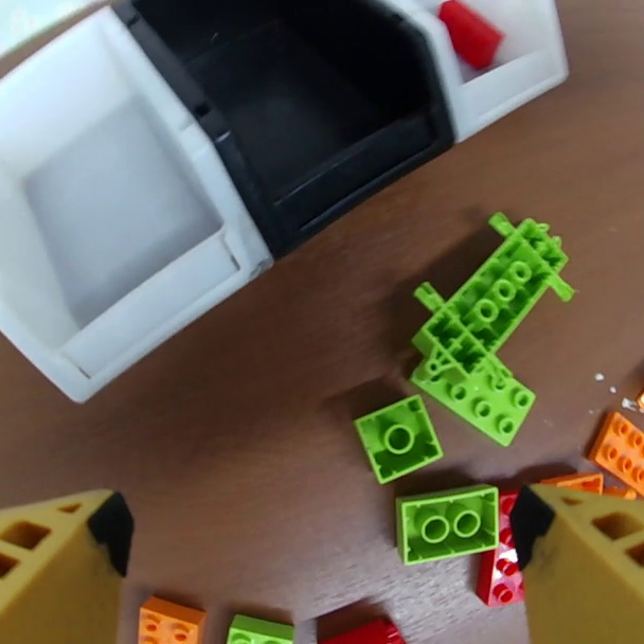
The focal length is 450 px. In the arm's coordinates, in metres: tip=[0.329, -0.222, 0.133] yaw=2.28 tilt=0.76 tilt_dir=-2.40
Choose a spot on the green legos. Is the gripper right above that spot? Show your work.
Green legos: pixel (486, 318)
Where the gripper would land: (319, 477)
Gap right in the picture ≈ 0.078 m
Gap up in the picture ≈ 0.071 m
Picture right, in the arm's axes = (cos(yaw), sin(yaw)) = (cos(2.28), sin(2.28)) = (-0.651, 0.759)
Picture up, in the arm's axes = (-sin(yaw), cos(yaw)) = (-0.759, -0.651)
Move = gap right * picture right + gap up * picture up = 0.078 * (-0.651, 0.759) + 0.071 * (-0.759, -0.651) = (-0.105, 0.013) m
New position = tip + move = (0.329, -0.222) + (-0.105, 0.013) = (0.224, -0.209) m
Length of the move = sqrt((-0.105)^2 + 0.013^2) = 0.106 m
Lined up (within 0.02 m)? 0.106 >= 0.02, so no
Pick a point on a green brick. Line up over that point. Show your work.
Green brick: pixel (446, 521)
Where the gripper would land: (319, 477)
Gap right in the picture ≈ 0.059 m
Gap up in the picture ≈ -0.023 m
Picture right, in the arm's axes = (cos(yaw), sin(yaw)) = (cos(2.28), sin(2.28)) = (-0.651, 0.759)
Picture up, in the arm's axes = (-sin(yaw), cos(yaw)) = (-0.759, -0.651)
Move = gap right * picture right + gap up * picture up = 0.059 * (-0.651, 0.759) + (-0.023) * (-0.759, -0.651) = (-0.021, 0.060) m
New position = tip + move = (0.329, -0.222) + (-0.021, 0.060) = (0.308, -0.162) m
Length of the move = sqrt((-0.021)^2 + 0.060^2) = 0.064 m
Lined up already (within 0.02 m)? 0.064 >= 0.02, so no
